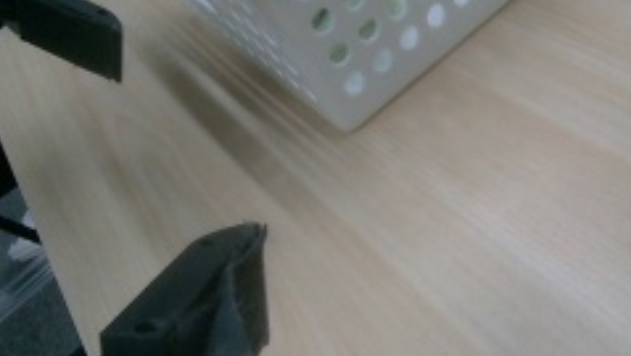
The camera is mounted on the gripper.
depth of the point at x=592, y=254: 16.5 cm
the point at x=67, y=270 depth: 28.9 cm
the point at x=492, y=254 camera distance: 18.3 cm
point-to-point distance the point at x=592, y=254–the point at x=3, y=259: 162.6 cm
